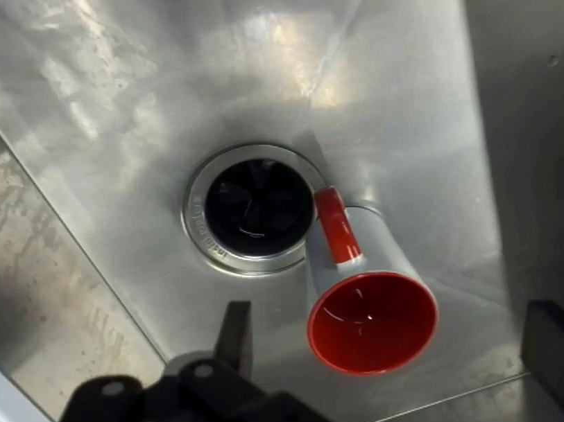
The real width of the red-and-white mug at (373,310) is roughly 7.2 cm.
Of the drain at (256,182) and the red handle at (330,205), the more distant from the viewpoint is the drain.
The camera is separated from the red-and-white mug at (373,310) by 38.5 cm.
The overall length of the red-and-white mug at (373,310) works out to 12.5 cm.
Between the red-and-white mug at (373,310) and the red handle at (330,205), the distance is 10.1 cm.
